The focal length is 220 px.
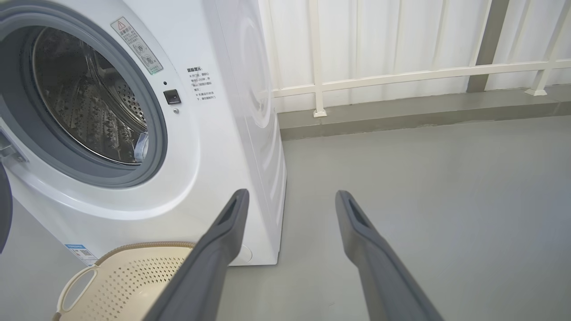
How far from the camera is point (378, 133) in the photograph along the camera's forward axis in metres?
1.131

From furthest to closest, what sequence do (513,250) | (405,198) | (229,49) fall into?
1. (405,198)
2. (513,250)
3. (229,49)

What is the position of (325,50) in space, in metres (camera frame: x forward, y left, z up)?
(1.076, -0.192, 0.554)

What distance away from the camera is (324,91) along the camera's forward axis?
3.663 ft

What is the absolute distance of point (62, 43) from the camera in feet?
1.514

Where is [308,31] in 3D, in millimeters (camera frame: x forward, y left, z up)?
(1018, -98, 616)

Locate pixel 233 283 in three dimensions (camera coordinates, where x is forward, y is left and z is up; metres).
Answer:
(0.547, 0.137, -0.310)

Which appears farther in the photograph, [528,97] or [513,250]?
[528,97]

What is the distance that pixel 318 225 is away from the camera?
672 mm

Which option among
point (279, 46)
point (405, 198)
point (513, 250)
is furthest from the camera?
point (279, 46)

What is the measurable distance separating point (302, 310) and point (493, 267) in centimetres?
44.6

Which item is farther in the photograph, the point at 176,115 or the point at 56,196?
the point at 56,196

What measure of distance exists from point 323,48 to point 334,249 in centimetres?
93.6

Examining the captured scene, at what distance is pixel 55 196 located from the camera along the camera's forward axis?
0.465 m

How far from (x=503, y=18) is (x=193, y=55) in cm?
139.7

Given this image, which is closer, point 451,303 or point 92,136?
point 451,303

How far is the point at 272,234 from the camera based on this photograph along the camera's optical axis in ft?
1.733

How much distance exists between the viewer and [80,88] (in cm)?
55.4

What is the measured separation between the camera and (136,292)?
1.832 ft

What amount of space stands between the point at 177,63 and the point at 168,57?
1.4 cm

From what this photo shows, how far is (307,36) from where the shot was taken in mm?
1027

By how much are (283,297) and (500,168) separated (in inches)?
34.50

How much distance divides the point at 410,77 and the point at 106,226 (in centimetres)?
135.1
